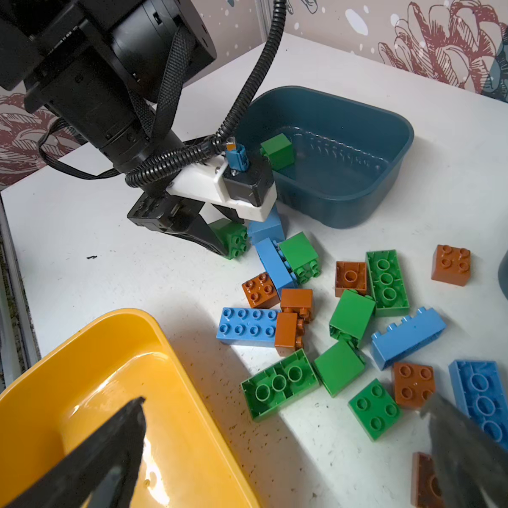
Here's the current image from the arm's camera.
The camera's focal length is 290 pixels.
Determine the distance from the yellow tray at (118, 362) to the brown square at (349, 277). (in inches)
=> ~10.2in
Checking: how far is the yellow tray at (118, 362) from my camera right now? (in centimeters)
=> The camera is 29.9cm from the yellow tray at (118, 362).
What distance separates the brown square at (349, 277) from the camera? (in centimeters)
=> Somewhere near 31.1cm.
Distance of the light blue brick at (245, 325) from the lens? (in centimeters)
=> The camera is 29.2cm from the light blue brick at (245, 325).
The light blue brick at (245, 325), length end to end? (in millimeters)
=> close to 59mm
